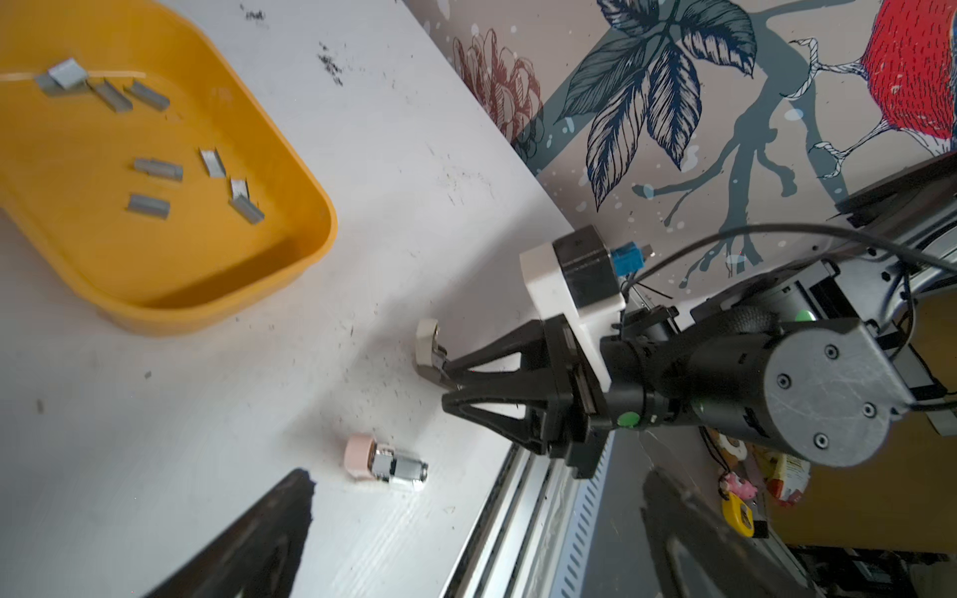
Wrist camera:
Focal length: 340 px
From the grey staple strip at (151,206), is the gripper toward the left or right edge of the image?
right

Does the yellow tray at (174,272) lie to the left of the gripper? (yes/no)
yes

